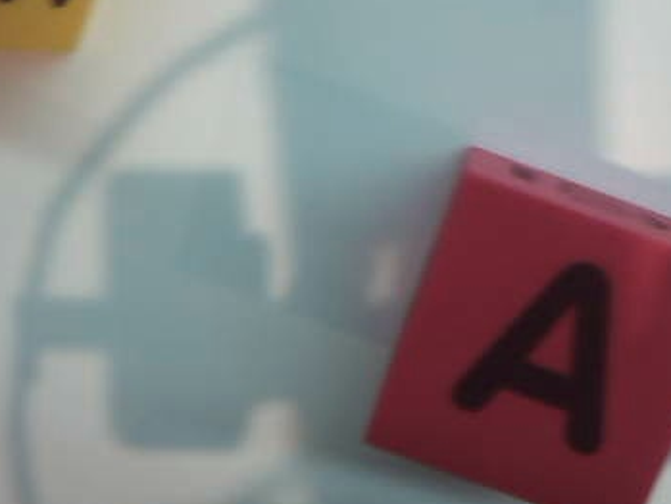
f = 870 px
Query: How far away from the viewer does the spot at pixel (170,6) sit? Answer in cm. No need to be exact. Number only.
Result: 19
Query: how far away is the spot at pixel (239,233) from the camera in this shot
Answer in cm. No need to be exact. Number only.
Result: 20
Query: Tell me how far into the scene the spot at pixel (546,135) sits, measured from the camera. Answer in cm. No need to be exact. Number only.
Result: 19
